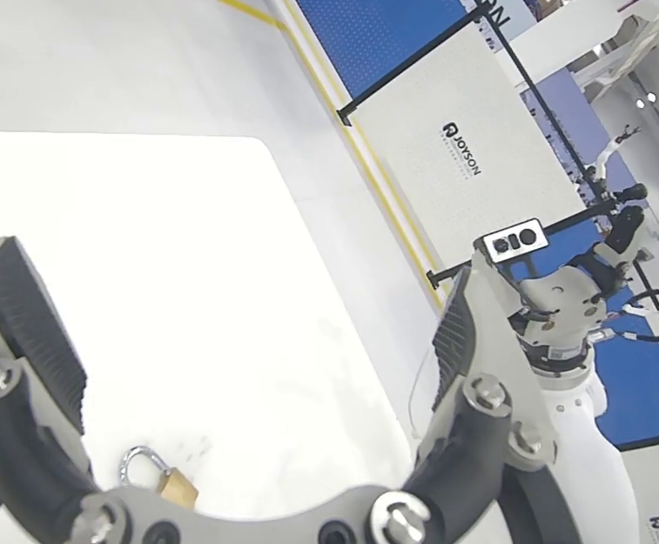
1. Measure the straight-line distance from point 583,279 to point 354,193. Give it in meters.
Just about 2.54 m.
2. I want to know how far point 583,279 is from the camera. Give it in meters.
Roughly 0.40 m.
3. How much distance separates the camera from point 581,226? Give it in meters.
I'd say 2.79 m.
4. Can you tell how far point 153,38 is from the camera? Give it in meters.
About 1.66 m.
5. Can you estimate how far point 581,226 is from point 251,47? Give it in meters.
About 2.31 m.
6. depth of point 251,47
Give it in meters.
The depth is 2.42 m.
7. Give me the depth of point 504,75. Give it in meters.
Somewhere near 2.71 m.
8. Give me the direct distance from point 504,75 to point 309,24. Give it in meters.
Roughly 1.46 m.
